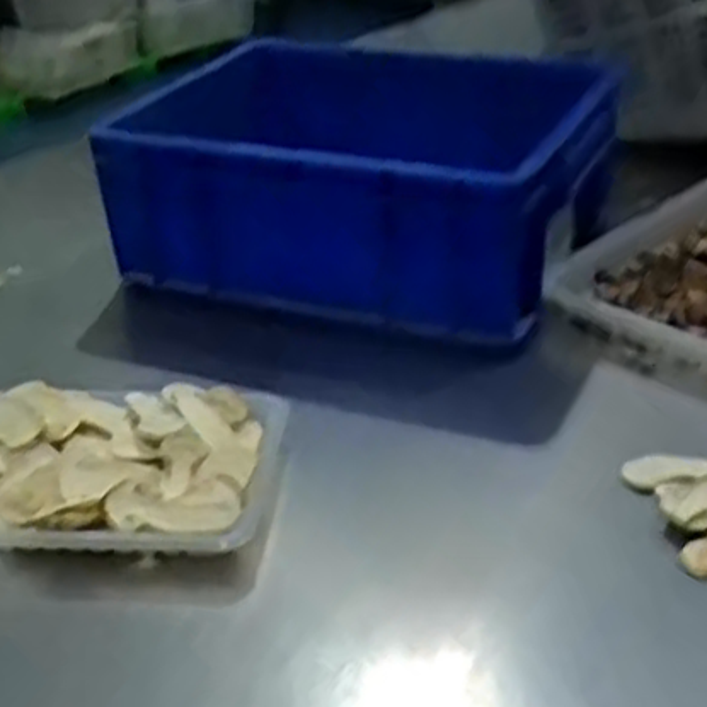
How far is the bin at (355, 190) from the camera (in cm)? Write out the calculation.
Opposite edges: (91, 151), (609, 187)
Actual span ≈ 40.7 cm
Span in the image = √((609 - 91)² + (187 - 151)²) = 519 px
Focal length ≈ 1110 px
Distance = focal length · actual span / span in the image = 1110 · 40.7 / 519 = 87.0 cm
